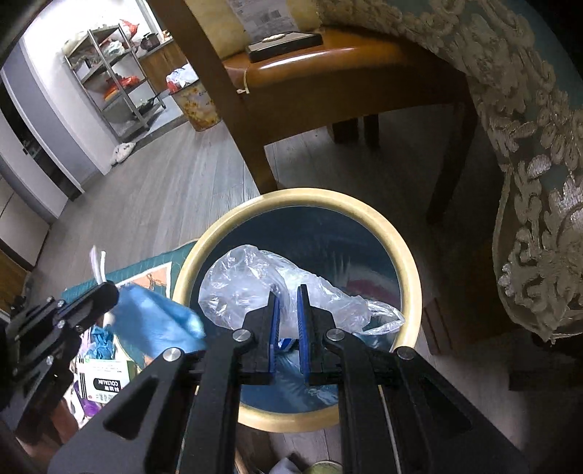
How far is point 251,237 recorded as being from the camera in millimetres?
295

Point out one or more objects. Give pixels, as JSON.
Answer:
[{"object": "crumpled clear plastic bag", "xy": [248, 284]}, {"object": "blue mask", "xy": [157, 328]}, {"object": "white box", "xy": [104, 379]}]

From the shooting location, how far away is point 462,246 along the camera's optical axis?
0.421 m

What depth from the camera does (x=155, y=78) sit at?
209.8 centimetres

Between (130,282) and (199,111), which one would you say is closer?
(130,282)

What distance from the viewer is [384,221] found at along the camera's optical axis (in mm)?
214

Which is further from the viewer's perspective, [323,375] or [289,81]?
[289,81]

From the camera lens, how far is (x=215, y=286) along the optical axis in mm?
140

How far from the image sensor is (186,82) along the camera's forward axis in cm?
83.5

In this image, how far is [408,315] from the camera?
6.37 inches

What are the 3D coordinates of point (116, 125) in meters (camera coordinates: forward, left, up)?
(1.471, 1.679, 1.095)

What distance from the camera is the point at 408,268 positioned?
182 millimetres

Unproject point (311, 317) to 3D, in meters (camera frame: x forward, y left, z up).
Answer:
(0.092, -0.010, -0.034)

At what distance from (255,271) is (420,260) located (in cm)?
44.2

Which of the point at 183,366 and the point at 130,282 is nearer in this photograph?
the point at 183,366

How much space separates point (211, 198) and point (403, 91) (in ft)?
2.205

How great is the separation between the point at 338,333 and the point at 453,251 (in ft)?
1.656

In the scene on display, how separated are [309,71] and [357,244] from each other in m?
0.193
